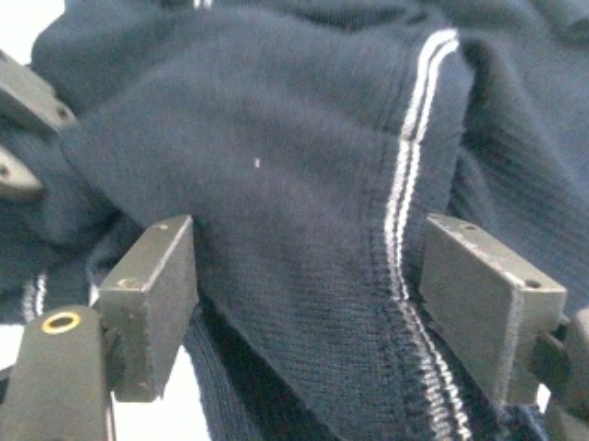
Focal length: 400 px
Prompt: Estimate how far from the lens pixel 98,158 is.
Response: 4.9 inches

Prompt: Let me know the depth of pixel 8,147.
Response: 5.0 inches

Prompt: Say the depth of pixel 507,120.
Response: 6.7 inches

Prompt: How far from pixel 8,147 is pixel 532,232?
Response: 7.5 inches

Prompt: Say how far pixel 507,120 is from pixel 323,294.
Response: 4.6 inches

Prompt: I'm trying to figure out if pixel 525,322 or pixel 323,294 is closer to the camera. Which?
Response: pixel 525,322

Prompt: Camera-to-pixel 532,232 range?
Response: 6.2 inches

